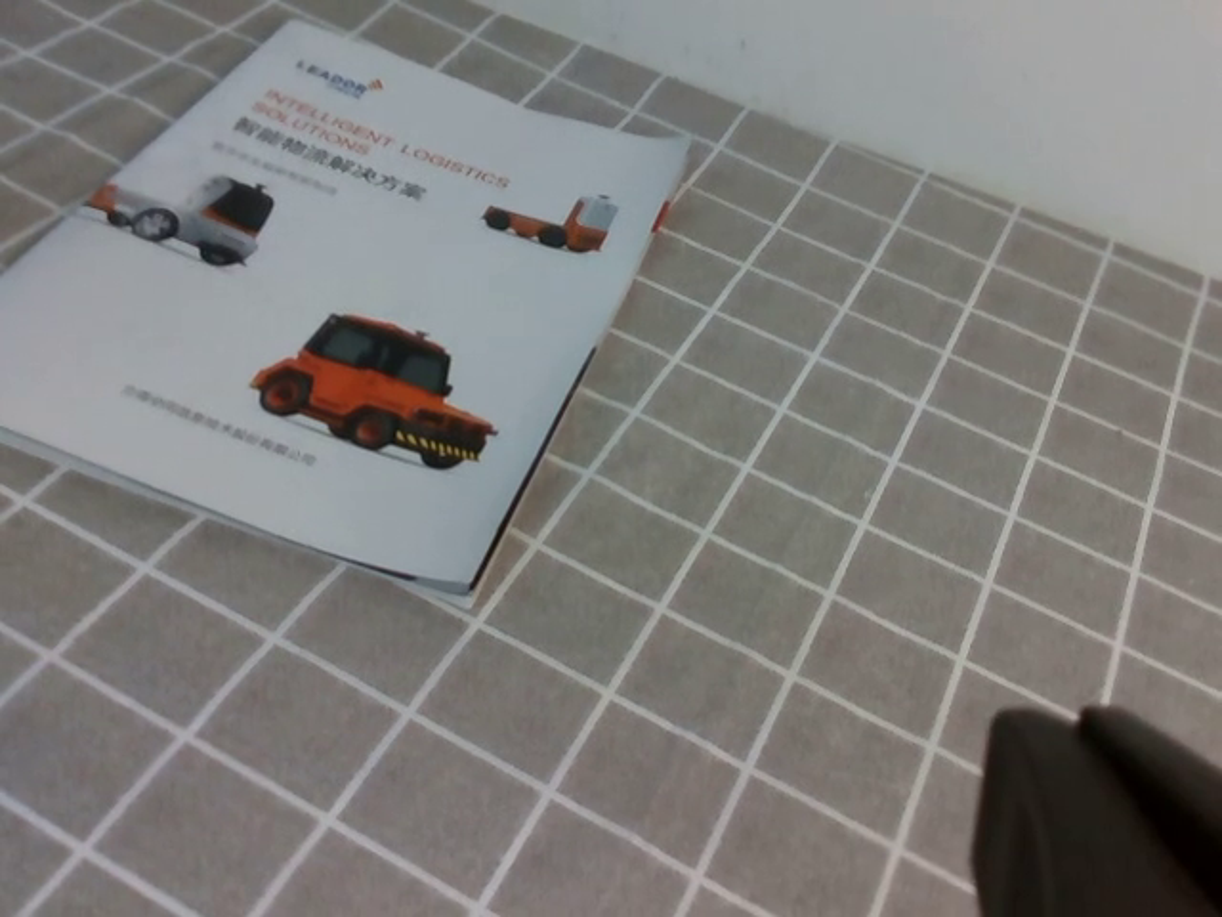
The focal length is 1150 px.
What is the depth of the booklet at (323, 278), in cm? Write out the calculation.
Actual size ≈ 21.6 cm
Edges: (97, 192), (578, 376)
Size in pixels = √((578 - 97)² + (376 - 192)²) = 515 px
Depth = focal length · actual size / size in pixels = 1150 · 21.6 / 515 = 48.2 cm
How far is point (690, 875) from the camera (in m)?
0.336
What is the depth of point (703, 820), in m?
0.349
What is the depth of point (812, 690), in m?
0.386
